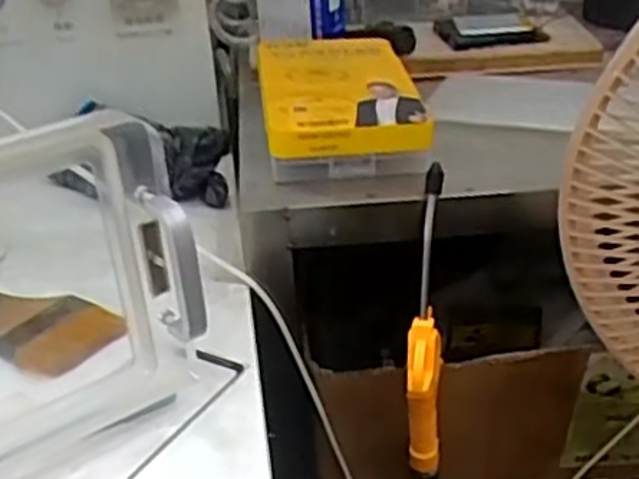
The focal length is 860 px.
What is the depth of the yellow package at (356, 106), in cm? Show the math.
Opposite edges: (264, 120), (432, 120)
Actual size ≈ 12.0 cm
Apparent size = 432 − 264 = 168 px
Distance from the camera = focal length × actual size / apparent size = 860 × 12.0 / 168 = 61.4 cm
